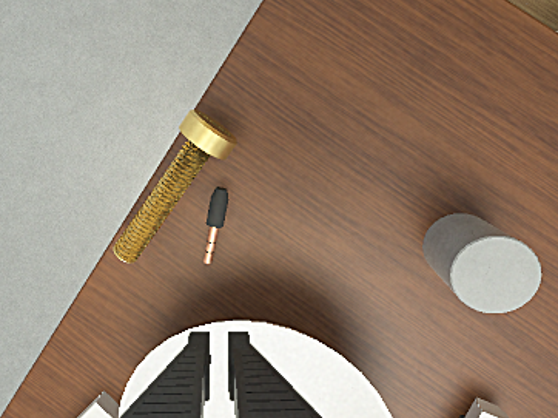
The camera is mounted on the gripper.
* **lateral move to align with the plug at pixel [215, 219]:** 0.2cm to the left
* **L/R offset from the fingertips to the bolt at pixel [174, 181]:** 2.8cm to the left
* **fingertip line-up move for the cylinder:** 14.5cm to the right, 1.9cm up
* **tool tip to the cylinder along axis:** 4.1cm
